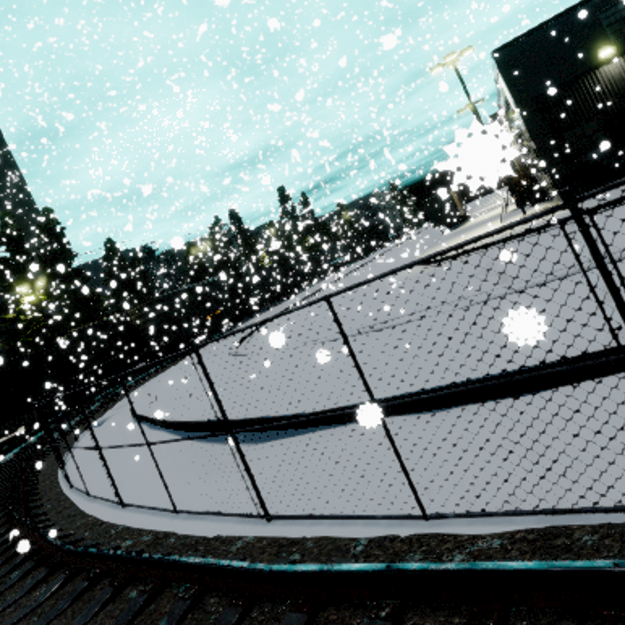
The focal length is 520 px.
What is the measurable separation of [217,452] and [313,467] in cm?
442

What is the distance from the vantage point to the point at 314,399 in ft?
31.8

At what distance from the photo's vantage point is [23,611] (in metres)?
5.87

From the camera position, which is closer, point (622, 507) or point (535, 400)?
point (622, 507)

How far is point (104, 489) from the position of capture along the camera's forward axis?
10332 mm

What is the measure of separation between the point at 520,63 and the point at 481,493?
2426 cm

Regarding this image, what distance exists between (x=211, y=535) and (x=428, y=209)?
46.1 m

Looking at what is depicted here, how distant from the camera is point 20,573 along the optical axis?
7025 mm

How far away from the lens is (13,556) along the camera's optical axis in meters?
8.00

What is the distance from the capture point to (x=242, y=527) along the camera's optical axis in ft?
20.1

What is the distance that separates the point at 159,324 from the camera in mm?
38389

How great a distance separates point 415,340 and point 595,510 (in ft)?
23.1

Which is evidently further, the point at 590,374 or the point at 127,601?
the point at 590,374

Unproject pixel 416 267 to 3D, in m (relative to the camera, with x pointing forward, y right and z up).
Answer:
(30.10, 5.67, 2.64)

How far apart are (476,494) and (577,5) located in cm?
2504

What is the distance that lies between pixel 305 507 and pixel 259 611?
1.77 meters

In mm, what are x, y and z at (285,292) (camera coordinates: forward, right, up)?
(59335, -3405, 2493)

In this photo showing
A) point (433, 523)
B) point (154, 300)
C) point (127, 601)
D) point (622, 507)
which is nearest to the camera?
point (622, 507)

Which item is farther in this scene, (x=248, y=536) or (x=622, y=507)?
(x=248, y=536)

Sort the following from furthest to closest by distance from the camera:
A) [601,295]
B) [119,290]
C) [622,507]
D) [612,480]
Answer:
[119,290] → [601,295] → [612,480] → [622,507]

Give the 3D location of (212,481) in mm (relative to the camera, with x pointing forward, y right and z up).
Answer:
(8098, -1583, -2565)

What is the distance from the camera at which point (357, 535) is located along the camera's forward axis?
4.97 meters

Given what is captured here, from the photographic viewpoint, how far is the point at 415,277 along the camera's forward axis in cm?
2600
